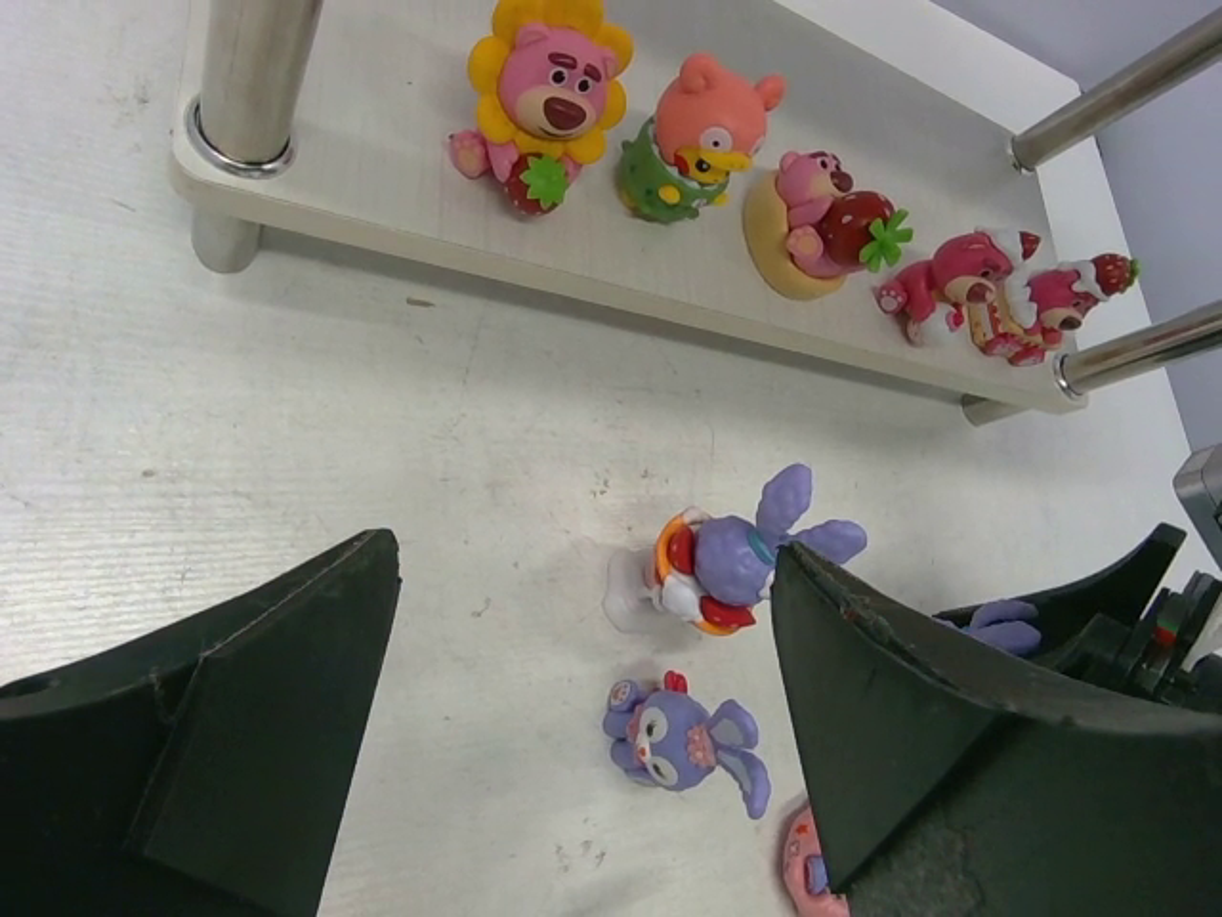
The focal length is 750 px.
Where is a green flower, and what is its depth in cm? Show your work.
Pixel: (888, 234)
Edges: (869, 267), (903, 210)
Size in pixels = sqrt((903 - 869)**2 + (267 - 210)**2) = 66 px
True size ~ 2.5 cm
Distance = focal length * true size / size in pixels = 750 * 2.5 / 66 = 28.4 cm
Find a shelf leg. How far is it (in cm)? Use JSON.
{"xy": [260, 39], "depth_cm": 18.3}
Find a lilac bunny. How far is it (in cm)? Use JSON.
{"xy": [736, 553], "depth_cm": 27.4}
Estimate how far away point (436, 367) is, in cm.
31.2
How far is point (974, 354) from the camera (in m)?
0.406
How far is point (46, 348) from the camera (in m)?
0.243
